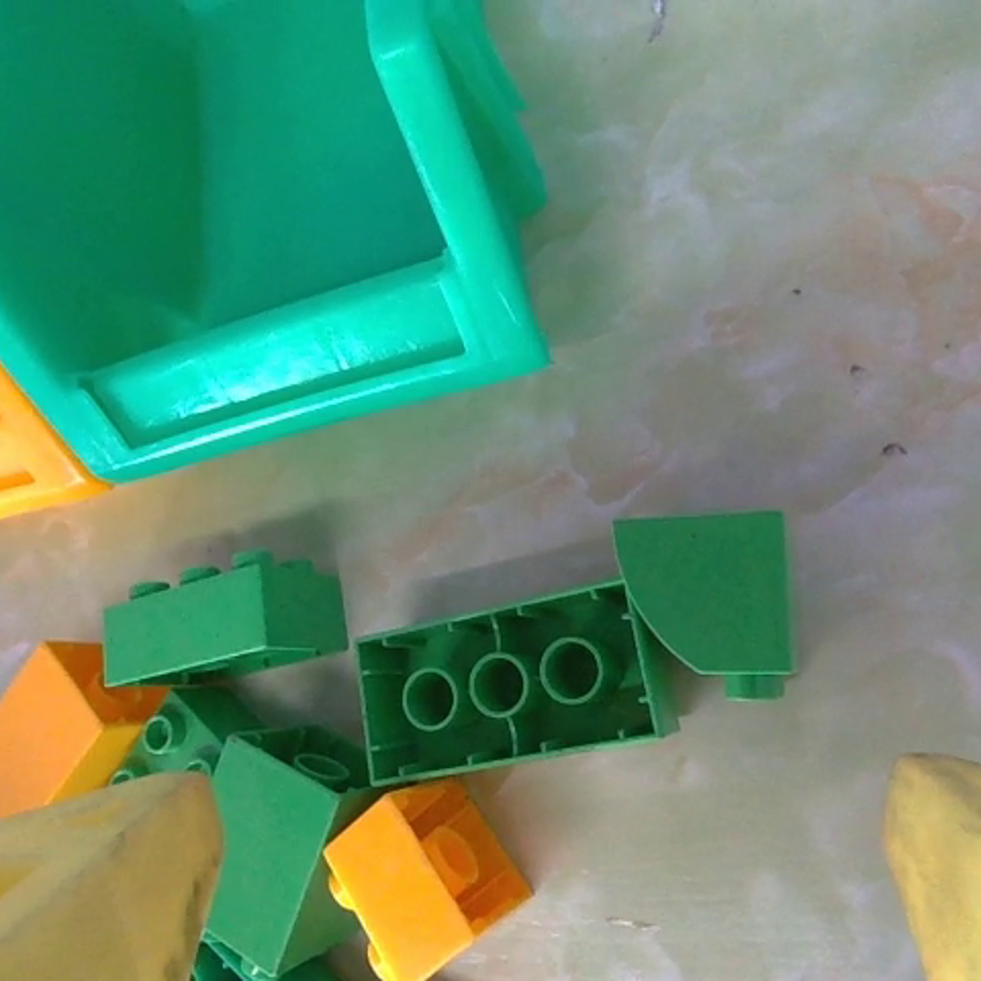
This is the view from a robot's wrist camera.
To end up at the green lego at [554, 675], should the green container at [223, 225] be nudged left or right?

right

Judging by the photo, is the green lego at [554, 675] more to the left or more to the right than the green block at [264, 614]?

right

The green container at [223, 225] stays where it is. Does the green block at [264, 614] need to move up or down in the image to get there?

up

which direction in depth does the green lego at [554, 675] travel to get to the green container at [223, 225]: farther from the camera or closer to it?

farther

